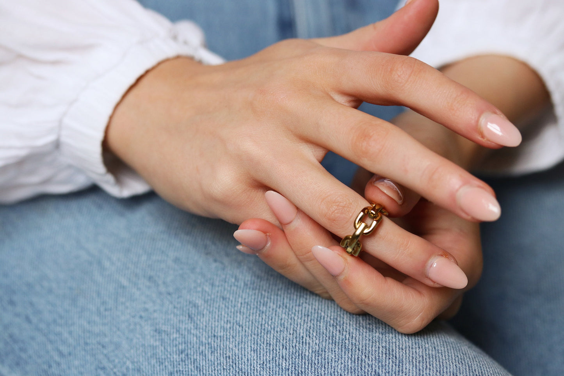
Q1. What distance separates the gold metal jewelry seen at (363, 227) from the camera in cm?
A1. 19.0

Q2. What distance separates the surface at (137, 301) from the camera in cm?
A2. 23.8

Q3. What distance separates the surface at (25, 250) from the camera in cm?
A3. 26.9

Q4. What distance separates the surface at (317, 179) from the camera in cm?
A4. 19.6

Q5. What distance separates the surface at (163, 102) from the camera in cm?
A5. 24.5

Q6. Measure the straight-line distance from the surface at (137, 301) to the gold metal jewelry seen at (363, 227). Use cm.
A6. 11.1

